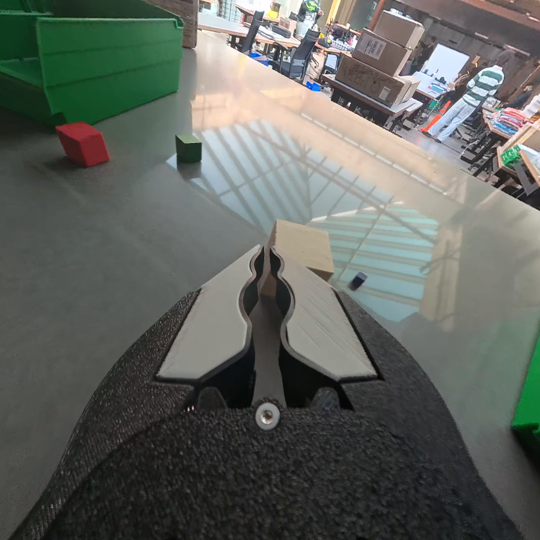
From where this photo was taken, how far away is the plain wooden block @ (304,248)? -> 18.9 centimetres or so.
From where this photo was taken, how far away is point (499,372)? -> 22.9 centimetres or so.
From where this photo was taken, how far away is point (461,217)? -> 44.4 centimetres or so.
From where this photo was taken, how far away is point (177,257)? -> 21.0 centimetres or so.
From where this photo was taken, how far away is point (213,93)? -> 49.6 centimetres or so.
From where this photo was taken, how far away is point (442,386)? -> 20.2 centimetres or so.
